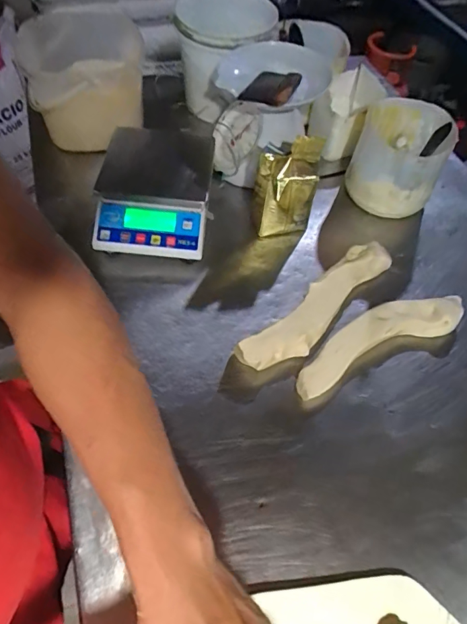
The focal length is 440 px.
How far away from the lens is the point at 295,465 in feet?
1.83

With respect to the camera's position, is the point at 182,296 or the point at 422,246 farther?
the point at 422,246

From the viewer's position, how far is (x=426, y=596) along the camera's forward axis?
47.4 centimetres

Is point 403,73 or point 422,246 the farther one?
point 403,73

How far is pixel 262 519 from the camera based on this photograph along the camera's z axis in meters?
0.52

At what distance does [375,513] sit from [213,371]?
0.27m

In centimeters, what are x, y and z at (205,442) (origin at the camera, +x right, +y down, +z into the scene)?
(-3.6, 16.9, 56.9)

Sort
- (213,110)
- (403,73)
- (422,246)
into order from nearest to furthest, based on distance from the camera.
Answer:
(422,246)
(213,110)
(403,73)

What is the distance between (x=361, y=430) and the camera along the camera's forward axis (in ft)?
1.92

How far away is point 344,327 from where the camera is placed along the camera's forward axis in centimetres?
66.5

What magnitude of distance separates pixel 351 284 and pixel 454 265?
8.05 inches

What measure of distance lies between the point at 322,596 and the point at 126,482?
31.9 centimetres

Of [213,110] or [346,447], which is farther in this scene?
[213,110]

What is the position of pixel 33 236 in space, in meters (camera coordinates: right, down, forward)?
(-0.144, -0.054, 0.315)

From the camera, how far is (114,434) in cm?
29.4

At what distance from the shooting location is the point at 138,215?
28.16 inches

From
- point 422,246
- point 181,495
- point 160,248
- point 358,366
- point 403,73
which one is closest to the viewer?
point 181,495

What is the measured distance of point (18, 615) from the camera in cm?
49.3

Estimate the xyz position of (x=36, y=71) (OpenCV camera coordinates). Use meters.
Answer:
(-0.350, -0.426, 0.778)

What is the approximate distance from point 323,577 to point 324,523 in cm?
5.5

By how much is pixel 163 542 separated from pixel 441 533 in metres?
0.39

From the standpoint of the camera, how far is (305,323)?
655 millimetres

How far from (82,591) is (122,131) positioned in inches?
28.27
